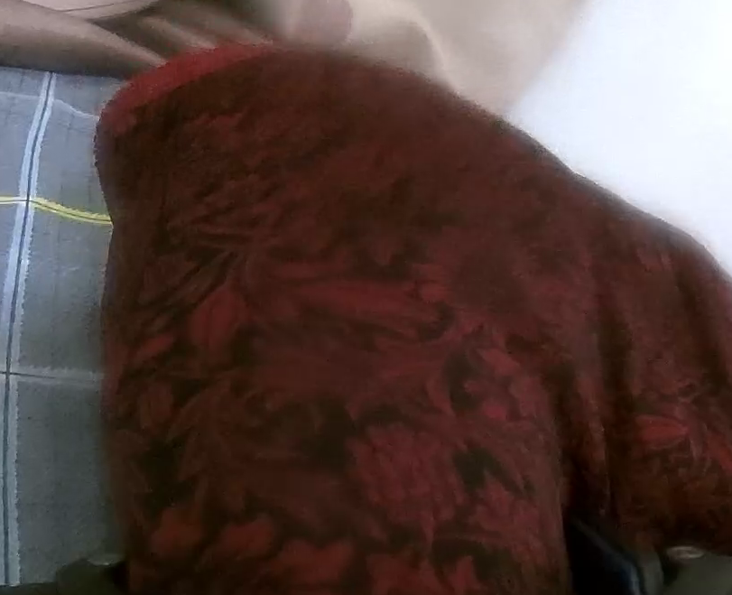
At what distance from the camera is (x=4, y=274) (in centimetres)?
25.3

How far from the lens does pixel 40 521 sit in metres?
0.185

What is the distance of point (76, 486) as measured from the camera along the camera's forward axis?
202mm

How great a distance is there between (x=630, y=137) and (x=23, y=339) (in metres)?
0.603

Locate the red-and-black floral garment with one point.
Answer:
[403,346]

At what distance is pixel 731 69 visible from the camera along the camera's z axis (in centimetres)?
61.2

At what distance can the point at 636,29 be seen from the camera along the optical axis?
564mm

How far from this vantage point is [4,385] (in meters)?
0.216

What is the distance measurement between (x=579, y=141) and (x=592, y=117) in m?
0.028

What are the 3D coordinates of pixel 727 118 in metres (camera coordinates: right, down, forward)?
(0.397, -0.207, 0.656)

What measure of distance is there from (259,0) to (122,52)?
99mm

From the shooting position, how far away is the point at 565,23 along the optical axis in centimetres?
51.7

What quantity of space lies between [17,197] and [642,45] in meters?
0.548

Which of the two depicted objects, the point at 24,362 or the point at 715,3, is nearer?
the point at 24,362

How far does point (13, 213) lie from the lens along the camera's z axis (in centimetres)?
28.2

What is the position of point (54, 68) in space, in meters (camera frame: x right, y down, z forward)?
(-0.207, -0.155, 0.397)
